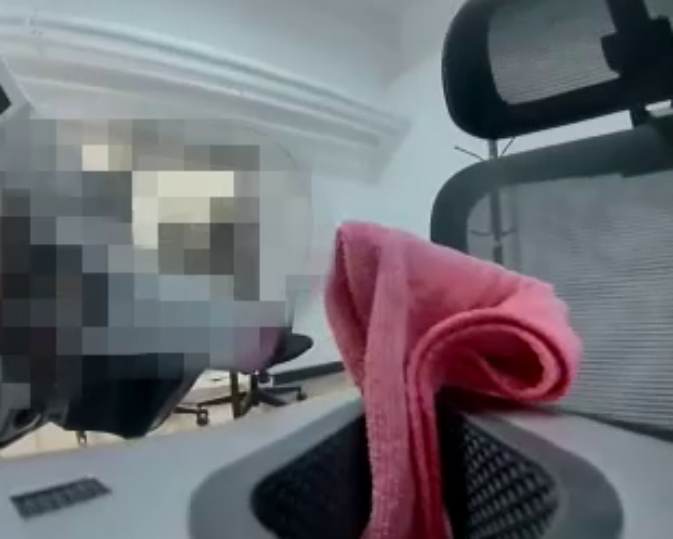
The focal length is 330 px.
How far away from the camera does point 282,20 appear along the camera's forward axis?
2.200 m

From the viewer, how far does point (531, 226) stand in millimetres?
300

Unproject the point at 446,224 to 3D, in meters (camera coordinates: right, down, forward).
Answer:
(0.134, -0.055, 0.380)

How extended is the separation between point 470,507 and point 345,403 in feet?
0.152

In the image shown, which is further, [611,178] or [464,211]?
[464,211]

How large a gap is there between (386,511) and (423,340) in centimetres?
5.0

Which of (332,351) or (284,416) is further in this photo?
(332,351)

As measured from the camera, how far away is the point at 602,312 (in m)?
0.219

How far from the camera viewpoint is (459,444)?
8.0 centimetres

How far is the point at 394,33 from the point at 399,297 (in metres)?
3.456

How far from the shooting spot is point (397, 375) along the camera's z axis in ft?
0.276

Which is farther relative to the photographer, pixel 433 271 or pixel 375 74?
pixel 375 74

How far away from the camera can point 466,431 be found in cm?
7.7

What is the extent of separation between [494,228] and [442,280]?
0.285 metres

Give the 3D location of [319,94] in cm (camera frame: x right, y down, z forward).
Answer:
(-16.1, -120.7, 211.4)

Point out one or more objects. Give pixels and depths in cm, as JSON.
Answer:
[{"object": "folded pink cloth", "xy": [427, 382], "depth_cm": 8.6}]

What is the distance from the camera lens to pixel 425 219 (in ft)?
7.439

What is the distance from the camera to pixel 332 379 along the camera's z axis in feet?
8.632
